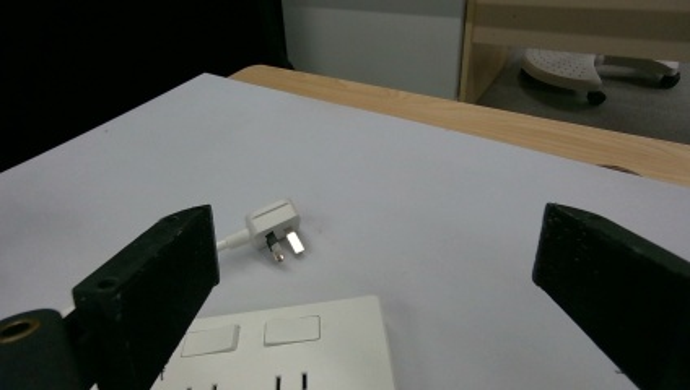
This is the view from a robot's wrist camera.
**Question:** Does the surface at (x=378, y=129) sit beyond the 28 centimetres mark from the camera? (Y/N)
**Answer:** Y.

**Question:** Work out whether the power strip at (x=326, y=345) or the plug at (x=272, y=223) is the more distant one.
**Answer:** plug

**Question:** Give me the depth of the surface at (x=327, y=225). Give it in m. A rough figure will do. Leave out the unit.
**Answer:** 0.28

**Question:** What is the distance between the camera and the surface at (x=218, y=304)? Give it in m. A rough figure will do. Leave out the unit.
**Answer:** 0.23

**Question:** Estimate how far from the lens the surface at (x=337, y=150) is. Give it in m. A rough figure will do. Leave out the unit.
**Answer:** 0.35

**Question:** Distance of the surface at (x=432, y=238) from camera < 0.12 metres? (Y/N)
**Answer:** N.

